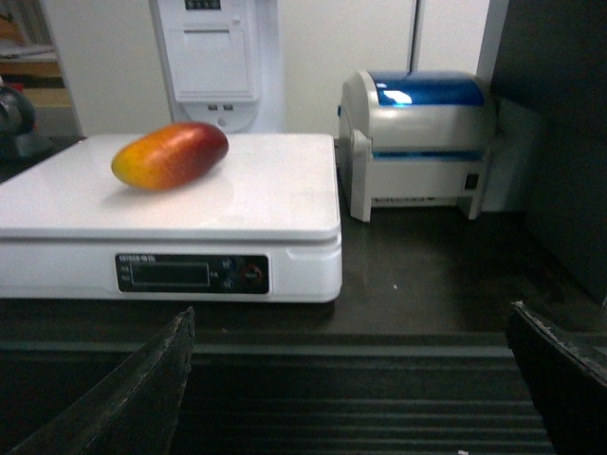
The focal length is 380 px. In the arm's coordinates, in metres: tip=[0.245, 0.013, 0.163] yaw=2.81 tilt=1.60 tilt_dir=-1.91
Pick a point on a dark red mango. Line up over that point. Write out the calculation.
Dark red mango: pixel (172, 155)
Where the gripper would land: below the image
Gap right in the image ≈ -0.141 m
Gap up in the image ≈ 0.271 m
Image right, in the arm's axes = (cos(yaw), sin(yaw)) = (cos(2.81), sin(2.81)) = (-0.946, 0.326)
Image up, in the arm's axes = (-sin(yaw), cos(yaw)) = (-0.326, -0.946)
Move = gap right × image right + gap up × image up = -0.141 × (-0.946, 0.326) + 0.271 × (-0.326, -0.946) = (0.045, -0.302) m
Goal = tip + move = (0.245, 0.013) + (0.045, -0.302) = (0.290, -0.289) m
Length of the move = √(0.045² + (-0.302)²) = 0.305 m
Lined up before moving (within 0.02 m)? 0.305 ≥ 0.02, so no
